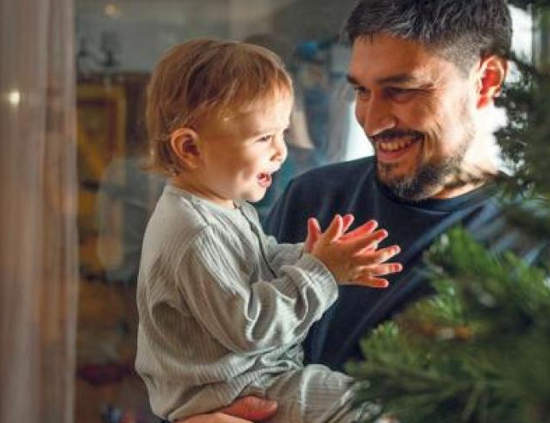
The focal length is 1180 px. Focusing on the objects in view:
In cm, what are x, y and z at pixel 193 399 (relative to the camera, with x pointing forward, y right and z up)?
(144, -10, -23)

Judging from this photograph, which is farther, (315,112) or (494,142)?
(315,112)

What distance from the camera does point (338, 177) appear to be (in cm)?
167

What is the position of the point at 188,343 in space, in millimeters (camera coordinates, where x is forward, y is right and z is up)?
(1427, -105, -159)

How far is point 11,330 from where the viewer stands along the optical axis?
281 cm

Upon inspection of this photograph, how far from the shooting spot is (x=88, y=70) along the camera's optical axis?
281cm

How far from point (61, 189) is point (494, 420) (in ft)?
7.87

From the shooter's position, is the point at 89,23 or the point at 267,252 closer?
the point at 267,252

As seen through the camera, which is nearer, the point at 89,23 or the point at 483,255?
the point at 483,255

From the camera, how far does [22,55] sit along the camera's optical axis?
2.77 metres

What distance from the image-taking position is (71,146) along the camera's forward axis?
2794 millimetres

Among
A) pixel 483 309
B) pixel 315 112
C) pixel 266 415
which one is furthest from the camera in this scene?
pixel 315 112

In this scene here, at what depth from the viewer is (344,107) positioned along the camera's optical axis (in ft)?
9.06

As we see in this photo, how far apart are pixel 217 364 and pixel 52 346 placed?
151 cm

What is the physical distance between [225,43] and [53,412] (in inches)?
62.8

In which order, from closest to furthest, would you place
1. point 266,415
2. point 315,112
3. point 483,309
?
point 483,309 < point 266,415 < point 315,112

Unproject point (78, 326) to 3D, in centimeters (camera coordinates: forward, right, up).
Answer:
(286, -47, -28)

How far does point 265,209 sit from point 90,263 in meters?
0.51

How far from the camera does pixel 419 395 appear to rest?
1.61ft

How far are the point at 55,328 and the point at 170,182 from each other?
4.66 ft

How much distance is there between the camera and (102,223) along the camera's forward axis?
2837mm

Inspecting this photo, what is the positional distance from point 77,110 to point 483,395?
7.91 feet

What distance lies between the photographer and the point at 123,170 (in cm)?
282
